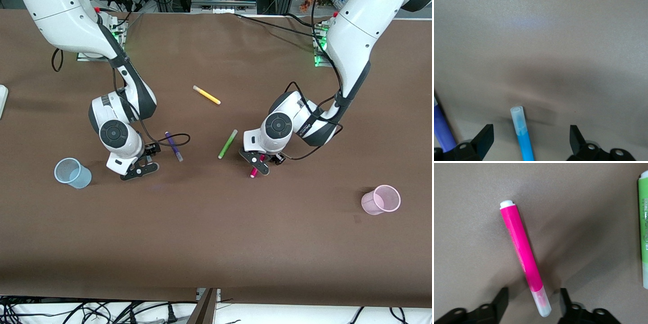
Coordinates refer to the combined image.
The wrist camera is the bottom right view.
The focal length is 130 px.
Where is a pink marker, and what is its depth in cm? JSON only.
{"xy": [522, 254], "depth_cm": 13.1}
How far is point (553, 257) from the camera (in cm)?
14.7
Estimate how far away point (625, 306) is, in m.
0.171
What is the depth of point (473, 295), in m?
0.150
